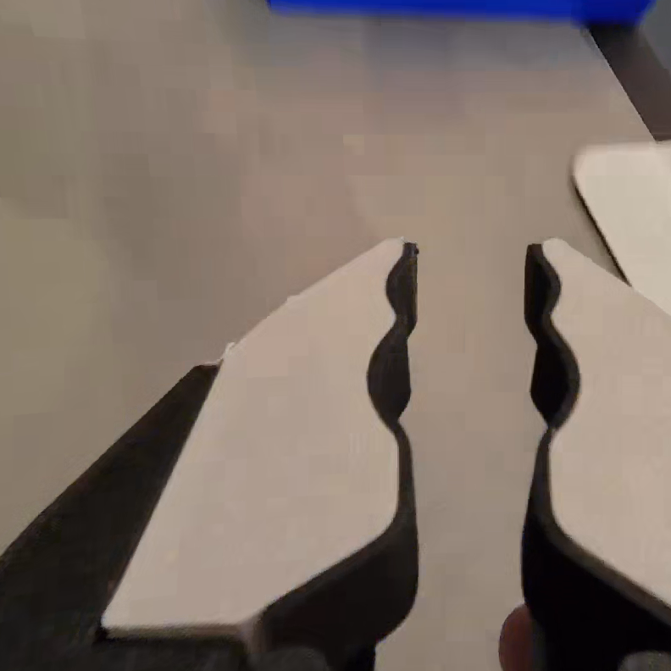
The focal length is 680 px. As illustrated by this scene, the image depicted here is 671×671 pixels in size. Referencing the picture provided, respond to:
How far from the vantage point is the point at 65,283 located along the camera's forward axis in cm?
29.0

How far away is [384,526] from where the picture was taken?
0.073 m

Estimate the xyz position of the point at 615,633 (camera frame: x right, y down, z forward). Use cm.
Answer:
(2.9, 3.0, 6.5)

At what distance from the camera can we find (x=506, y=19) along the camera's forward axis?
1.400 feet

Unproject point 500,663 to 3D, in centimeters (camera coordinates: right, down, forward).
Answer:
(6.1, 11.5, 23.9)

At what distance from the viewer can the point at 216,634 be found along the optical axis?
67mm

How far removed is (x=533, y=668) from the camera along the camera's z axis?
0.236m

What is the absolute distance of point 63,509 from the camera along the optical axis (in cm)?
8.1

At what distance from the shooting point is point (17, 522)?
246 millimetres

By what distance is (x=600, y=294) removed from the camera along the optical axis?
102mm

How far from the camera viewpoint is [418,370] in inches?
11.51

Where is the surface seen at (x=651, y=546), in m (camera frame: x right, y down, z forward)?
(0.033, 0.022, 0.066)
